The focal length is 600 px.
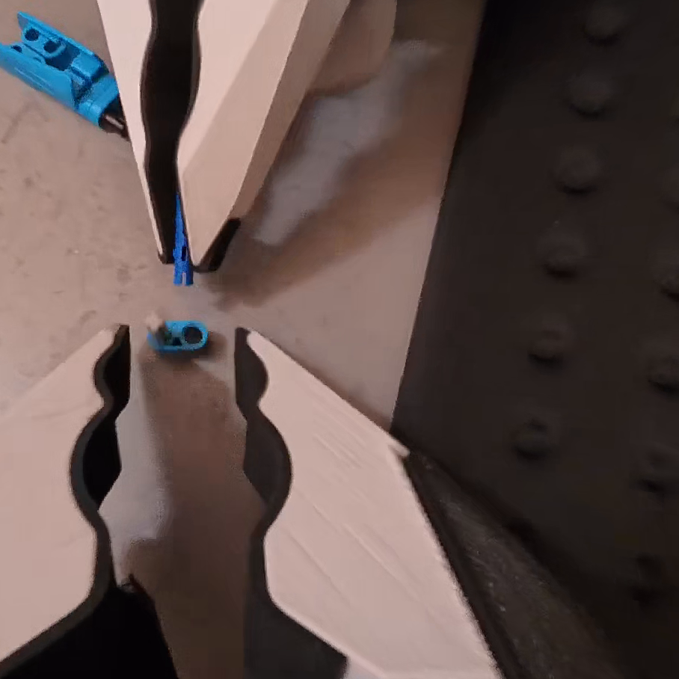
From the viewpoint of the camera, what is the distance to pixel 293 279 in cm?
16.7

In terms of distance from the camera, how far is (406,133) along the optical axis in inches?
7.34

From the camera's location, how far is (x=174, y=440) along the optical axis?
148mm

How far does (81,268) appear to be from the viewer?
160 millimetres
